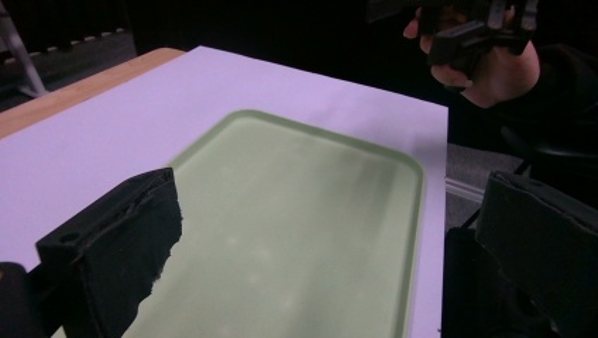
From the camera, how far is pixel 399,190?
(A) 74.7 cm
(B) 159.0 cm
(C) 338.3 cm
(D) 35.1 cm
(D) 35.1 cm
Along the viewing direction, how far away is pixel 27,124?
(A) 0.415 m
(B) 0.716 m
(A) 0.415 m
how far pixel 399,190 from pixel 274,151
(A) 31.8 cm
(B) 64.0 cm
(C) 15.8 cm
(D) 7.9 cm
(C) 15.8 cm
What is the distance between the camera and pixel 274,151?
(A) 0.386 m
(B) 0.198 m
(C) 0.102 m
(A) 0.386 m
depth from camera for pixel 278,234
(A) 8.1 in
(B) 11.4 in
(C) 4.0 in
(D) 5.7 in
(B) 11.4 in
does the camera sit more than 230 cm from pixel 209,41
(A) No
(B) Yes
(A) No
